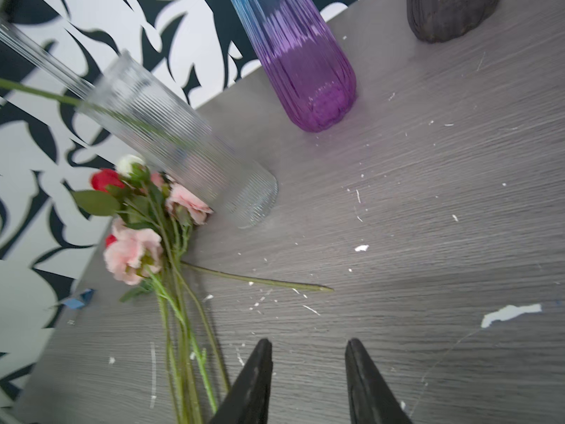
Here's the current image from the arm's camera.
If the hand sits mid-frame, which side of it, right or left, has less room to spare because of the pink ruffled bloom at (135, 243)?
left
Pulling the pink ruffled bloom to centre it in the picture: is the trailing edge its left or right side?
left
